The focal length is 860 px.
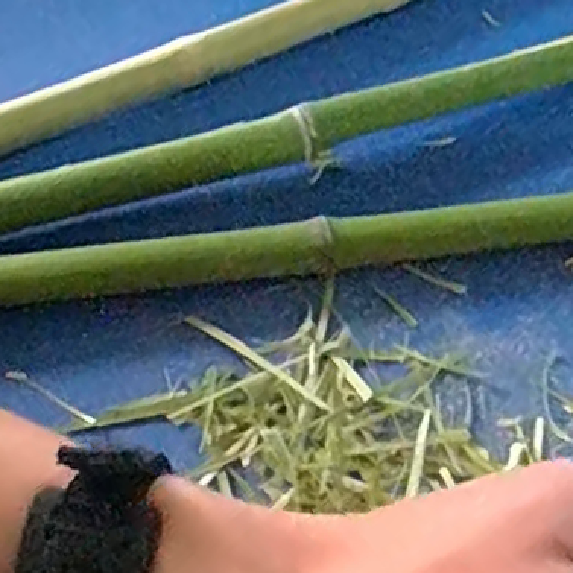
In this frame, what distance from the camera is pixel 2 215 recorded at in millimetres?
353

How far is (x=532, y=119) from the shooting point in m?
0.411

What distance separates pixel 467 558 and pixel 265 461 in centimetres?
10.7

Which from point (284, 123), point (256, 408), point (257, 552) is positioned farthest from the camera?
point (284, 123)

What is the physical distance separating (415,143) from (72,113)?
0.156 m

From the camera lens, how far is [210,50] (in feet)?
1.340

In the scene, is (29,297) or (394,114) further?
(394,114)

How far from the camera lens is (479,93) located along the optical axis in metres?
0.401

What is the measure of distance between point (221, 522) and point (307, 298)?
135mm

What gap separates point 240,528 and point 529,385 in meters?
0.152

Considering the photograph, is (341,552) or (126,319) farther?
(126,319)

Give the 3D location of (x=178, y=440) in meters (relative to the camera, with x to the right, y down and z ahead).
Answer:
(-0.040, 0.057, 0.319)

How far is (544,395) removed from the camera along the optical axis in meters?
0.337

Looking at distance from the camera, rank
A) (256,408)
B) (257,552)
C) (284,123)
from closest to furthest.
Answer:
(257,552), (256,408), (284,123)

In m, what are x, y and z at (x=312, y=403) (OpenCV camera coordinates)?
(0.010, 0.044, 0.326)

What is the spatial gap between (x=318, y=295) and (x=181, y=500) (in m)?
0.139

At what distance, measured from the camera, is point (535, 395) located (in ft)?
1.104

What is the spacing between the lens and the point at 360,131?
0.383m

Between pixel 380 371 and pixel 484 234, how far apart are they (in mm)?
76

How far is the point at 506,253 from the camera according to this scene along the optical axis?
0.369 m

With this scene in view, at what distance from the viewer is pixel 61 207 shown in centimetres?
36.1

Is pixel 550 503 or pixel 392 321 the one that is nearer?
pixel 550 503

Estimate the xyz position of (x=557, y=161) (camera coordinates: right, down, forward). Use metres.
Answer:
(0.128, -0.059, 0.414)
